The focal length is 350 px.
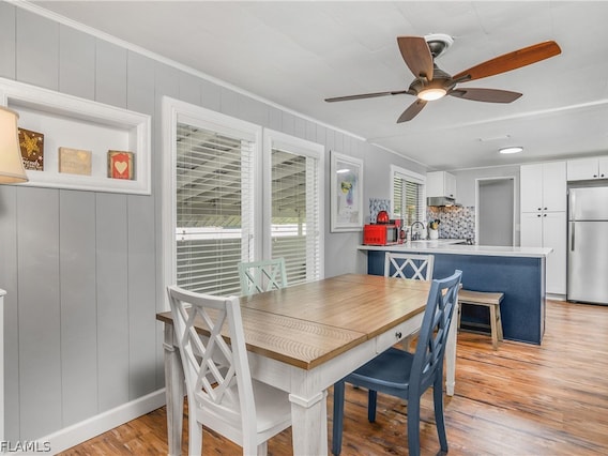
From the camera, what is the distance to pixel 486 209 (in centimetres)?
679

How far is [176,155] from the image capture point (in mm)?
2492

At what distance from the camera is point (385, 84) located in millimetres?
2699

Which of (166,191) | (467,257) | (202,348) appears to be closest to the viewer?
(202,348)

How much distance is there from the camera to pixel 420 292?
225 cm

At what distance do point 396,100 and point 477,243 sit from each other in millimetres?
4620

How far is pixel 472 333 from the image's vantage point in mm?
3789

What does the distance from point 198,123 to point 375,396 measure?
7.22 feet

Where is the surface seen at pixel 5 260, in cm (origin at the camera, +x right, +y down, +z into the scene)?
(-146, 16, 179)

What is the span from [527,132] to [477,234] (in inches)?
118

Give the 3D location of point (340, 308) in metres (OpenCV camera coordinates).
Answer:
(0.20, 0.43, 1.86)

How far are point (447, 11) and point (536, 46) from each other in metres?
0.49

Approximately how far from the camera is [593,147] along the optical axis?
4.75 metres

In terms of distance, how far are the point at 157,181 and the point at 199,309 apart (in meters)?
1.36

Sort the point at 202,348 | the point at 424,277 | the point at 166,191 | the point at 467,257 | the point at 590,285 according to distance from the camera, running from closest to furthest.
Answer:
the point at 202,348 < the point at 166,191 < the point at 424,277 < the point at 467,257 < the point at 590,285

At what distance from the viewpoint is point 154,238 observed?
2362 mm

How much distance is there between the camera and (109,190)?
2138 millimetres

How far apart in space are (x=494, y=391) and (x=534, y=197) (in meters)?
4.18

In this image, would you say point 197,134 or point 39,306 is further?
point 197,134

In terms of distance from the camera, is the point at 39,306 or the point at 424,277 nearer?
the point at 39,306

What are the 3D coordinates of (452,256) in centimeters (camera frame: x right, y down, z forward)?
(168, 32, 394)

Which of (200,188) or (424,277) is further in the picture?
(424,277)

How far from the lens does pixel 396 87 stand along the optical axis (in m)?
2.75
